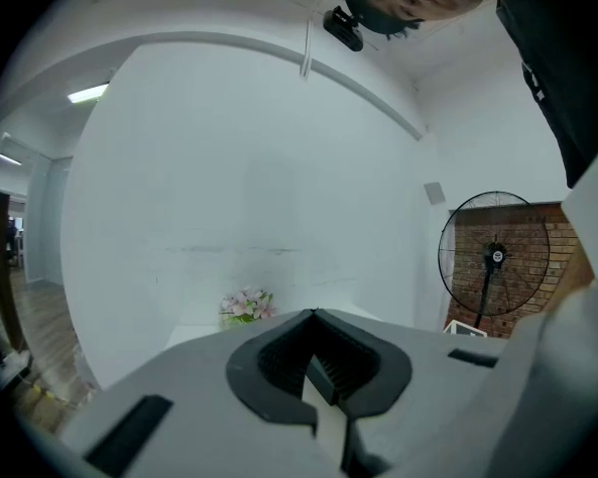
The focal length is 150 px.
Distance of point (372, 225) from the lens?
791mm
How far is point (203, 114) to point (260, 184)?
378mm
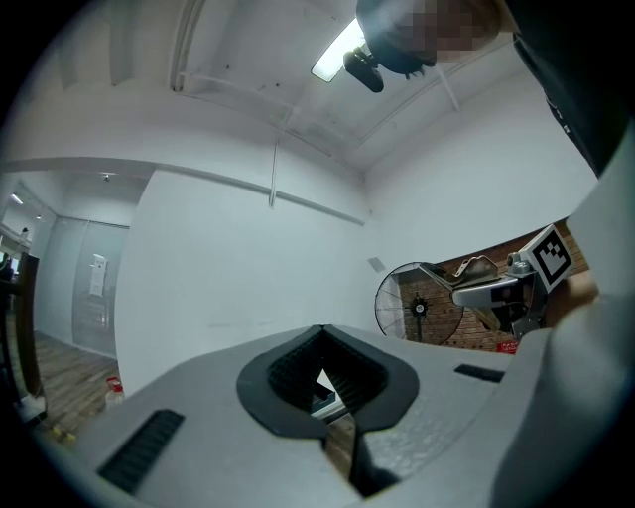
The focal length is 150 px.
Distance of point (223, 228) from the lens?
964mm
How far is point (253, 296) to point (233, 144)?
1353mm
